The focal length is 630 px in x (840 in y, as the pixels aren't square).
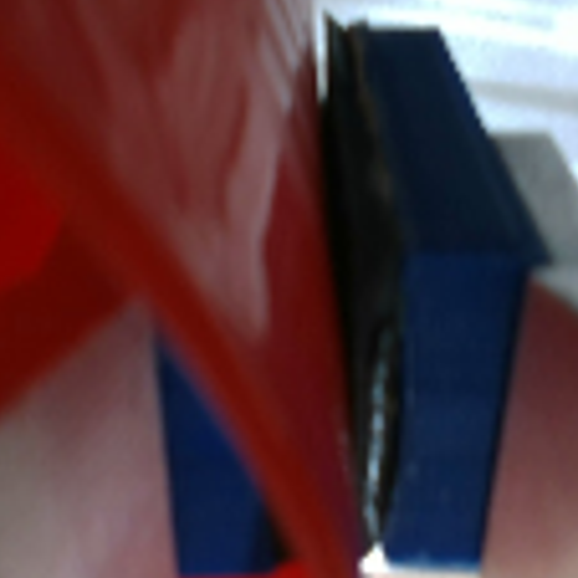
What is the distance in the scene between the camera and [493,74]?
0.208 meters

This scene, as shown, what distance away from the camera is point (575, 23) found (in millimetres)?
204

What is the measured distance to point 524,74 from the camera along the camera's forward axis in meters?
0.209

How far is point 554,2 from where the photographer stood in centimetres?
20.1

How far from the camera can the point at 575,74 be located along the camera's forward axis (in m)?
0.211

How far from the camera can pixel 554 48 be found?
0.207 m

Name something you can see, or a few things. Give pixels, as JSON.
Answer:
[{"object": "red cup", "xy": [145, 232]}]

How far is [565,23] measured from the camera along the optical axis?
0.670 ft

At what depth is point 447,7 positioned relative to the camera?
0.199 m
